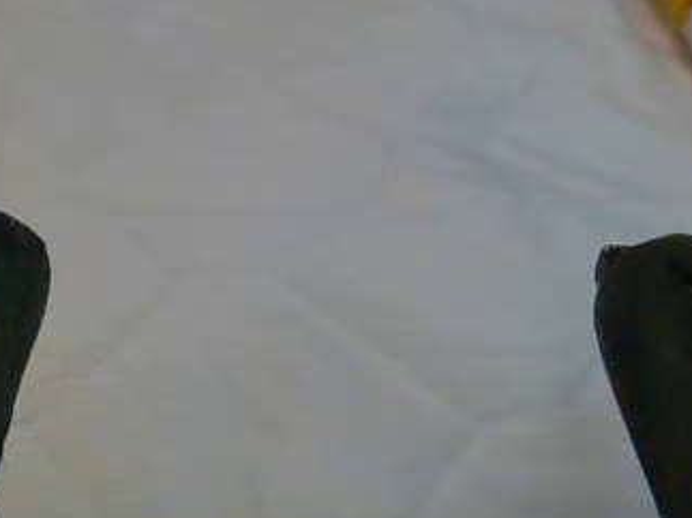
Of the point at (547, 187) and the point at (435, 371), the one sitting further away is the point at (547, 187).
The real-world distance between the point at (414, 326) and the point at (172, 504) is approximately 10.6 cm.
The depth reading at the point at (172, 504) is 29.1 cm.
